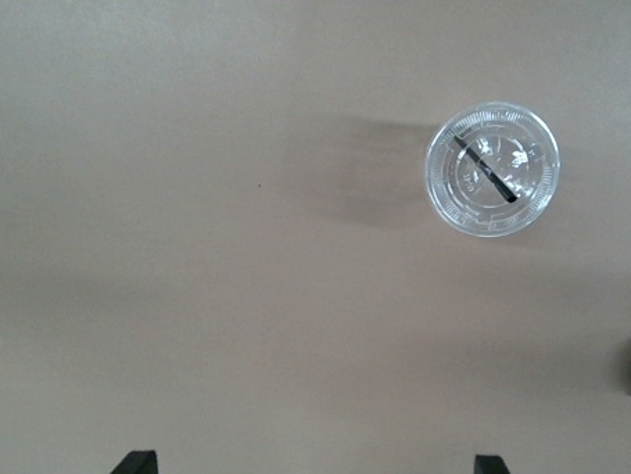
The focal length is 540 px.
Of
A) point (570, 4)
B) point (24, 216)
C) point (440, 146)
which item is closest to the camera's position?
point (440, 146)

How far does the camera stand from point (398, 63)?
0.513m

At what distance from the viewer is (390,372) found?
586 mm

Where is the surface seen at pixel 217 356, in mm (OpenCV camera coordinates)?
(-109, 134, 600)

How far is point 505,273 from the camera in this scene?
1.802 feet

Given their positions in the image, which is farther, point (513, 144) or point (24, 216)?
point (24, 216)

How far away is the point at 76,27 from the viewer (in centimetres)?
53.3

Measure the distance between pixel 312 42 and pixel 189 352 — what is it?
35.1 centimetres

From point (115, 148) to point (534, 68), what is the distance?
1.362ft

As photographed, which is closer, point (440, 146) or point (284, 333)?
point (440, 146)

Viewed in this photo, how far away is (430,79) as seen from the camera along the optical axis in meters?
0.513

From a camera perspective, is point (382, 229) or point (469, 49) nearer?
point (469, 49)

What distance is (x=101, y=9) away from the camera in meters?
0.527

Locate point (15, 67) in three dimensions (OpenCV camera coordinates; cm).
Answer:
(-28.6, -16.2, 54.7)

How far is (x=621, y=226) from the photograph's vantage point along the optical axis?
527mm

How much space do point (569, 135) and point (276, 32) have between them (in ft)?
0.976

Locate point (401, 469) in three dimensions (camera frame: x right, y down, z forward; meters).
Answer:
(0.102, 0.276, 0.614)

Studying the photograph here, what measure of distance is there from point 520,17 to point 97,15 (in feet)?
1.291

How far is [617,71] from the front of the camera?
0.496m

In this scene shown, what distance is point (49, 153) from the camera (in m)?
0.563

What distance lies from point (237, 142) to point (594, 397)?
478mm

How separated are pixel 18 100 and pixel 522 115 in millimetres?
472

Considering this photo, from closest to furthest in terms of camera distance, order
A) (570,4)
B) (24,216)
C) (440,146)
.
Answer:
1. (440,146)
2. (570,4)
3. (24,216)
